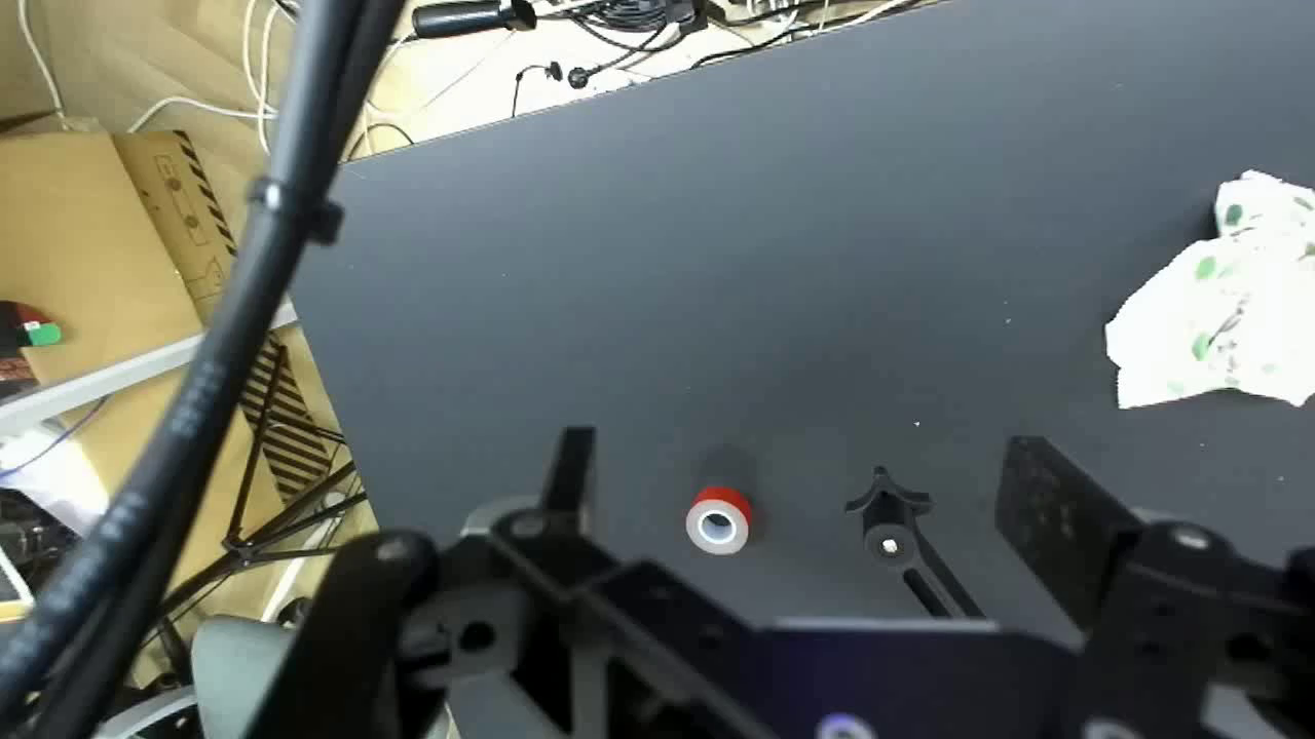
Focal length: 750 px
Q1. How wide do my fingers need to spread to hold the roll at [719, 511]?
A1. 2.0 inches.

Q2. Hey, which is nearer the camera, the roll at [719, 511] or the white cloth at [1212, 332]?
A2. The white cloth.

